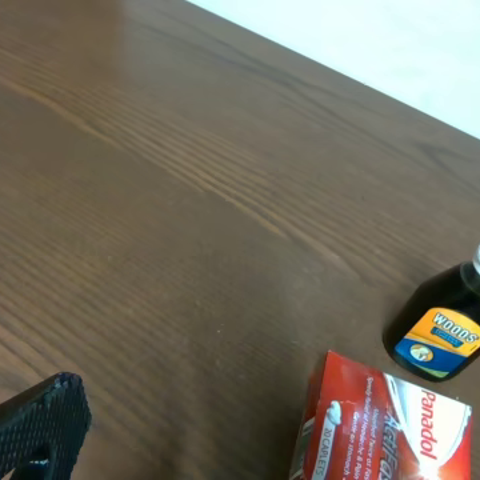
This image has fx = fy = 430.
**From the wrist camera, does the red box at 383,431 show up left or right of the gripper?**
right

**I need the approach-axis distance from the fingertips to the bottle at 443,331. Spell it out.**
thirteen centimetres

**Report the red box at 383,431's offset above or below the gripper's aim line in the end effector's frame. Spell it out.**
down by eleven centimetres

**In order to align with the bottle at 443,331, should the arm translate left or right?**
right

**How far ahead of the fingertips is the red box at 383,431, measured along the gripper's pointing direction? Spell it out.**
eight centimetres

